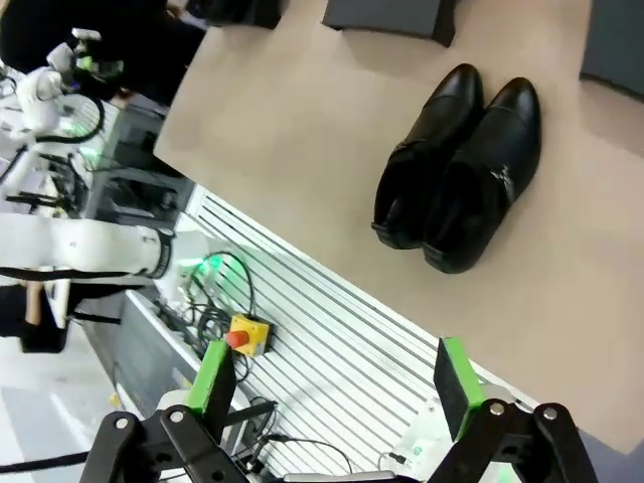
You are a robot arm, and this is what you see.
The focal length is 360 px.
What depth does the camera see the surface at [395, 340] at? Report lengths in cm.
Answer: 63.3
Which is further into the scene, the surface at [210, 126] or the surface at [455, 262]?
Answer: surface at [210, 126]
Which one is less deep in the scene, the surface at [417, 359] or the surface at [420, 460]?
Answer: surface at [420, 460]
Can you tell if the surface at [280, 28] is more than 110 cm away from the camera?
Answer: no
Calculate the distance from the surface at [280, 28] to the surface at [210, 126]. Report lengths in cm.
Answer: 26.9
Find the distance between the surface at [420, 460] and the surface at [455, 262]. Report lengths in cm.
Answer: 36.1
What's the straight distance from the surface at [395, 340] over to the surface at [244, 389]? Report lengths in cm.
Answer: 42.1
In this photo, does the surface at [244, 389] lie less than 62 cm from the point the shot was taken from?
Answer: no
